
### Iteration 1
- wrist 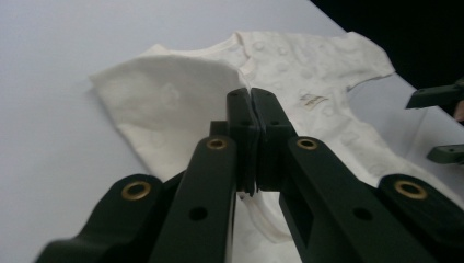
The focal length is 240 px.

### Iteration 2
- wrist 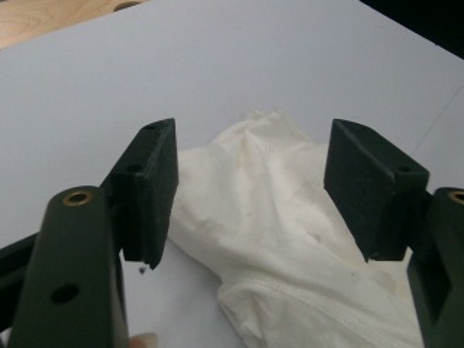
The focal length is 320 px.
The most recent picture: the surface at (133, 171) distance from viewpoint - 8 centimeters
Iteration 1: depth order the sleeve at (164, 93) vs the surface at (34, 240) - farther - the sleeve at (164, 93)
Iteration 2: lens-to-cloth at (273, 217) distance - 20 centimeters
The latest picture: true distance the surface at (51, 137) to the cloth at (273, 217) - 16 centimeters
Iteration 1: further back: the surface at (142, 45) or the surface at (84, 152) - the surface at (142, 45)
